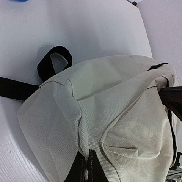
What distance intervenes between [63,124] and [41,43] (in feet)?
0.491

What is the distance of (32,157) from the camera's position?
167mm

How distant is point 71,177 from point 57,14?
0.255 meters

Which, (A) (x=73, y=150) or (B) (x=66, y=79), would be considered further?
(B) (x=66, y=79)

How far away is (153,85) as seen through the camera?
0.160 m

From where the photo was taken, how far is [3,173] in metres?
0.130

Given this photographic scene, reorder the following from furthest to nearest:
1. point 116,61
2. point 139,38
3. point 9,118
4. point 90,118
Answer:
point 139,38
point 116,61
point 9,118
point 90,118

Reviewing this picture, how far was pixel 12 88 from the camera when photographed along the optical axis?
0.507 feet

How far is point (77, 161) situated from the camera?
0.075m

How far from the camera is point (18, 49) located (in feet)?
0.541

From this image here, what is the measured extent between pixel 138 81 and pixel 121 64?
0.049 m

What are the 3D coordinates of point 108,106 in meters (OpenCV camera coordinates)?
(0.017, 0.014, 0.122)

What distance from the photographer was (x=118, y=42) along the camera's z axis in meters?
0.355

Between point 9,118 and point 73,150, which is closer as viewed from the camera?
point 73,150

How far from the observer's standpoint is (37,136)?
0.403 ft

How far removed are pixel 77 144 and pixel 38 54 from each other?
15.7 cm

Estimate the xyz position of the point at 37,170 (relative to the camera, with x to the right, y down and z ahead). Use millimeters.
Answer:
(-86, 129, 169)

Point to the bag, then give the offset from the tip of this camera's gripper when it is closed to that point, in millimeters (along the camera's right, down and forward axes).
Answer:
(121, 114), offset (32, -28, 27)
